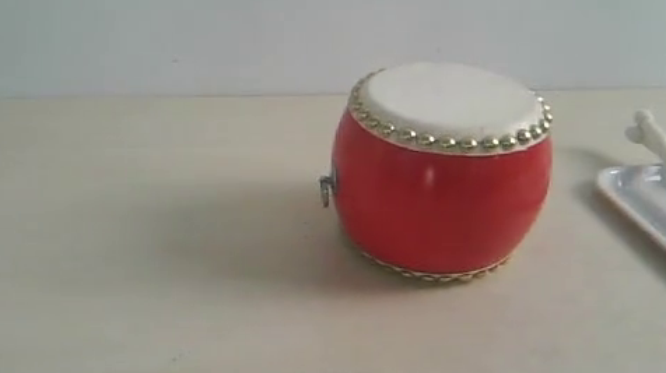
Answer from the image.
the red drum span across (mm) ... 133
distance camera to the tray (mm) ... 528
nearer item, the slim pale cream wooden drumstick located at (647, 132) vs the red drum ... red drum
